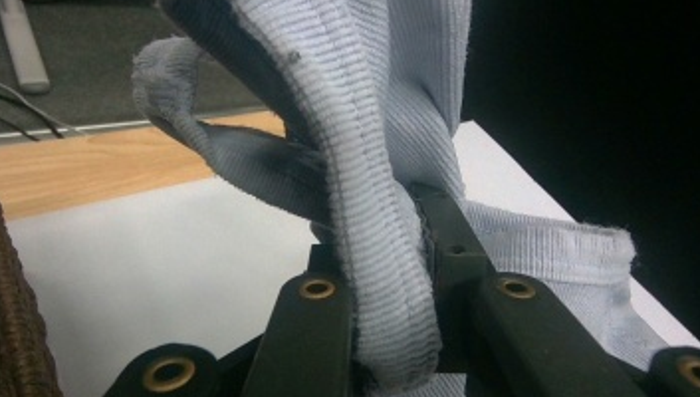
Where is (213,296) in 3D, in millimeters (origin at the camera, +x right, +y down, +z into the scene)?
(-102, 73, 320)

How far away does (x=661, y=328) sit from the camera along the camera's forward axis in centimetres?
47.3

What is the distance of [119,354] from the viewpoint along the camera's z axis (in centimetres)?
27.2

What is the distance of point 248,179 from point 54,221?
0.944ft

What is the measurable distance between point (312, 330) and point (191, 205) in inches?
12.99

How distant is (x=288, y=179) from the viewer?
10.4cm

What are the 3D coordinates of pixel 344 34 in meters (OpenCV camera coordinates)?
(-0.001, -0.030, 0.080)

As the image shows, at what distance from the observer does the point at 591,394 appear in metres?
0.05

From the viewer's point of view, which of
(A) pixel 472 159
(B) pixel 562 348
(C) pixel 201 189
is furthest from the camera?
(A) pixel 472 159

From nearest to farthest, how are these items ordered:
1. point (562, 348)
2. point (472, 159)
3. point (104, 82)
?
point (562, 348) < point (472, 159) < point (104, 82)

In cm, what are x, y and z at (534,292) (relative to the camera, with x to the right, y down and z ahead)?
(3.2, 1.6, 7.3)

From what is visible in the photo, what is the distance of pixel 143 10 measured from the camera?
163.6 cm

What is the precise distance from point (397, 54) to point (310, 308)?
6.2cm

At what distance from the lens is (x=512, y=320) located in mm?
65

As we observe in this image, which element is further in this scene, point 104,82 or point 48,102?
point 104,82

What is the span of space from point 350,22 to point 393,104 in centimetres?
3.1

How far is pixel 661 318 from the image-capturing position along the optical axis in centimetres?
48.5

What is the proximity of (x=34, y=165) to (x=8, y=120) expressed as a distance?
99.6cm

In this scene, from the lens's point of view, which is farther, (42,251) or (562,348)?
(42,251)

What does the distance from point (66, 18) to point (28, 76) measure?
1.270ft

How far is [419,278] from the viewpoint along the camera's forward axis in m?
0.08

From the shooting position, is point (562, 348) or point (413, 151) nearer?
point (562, 348)

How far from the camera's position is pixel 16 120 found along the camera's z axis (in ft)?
3.69
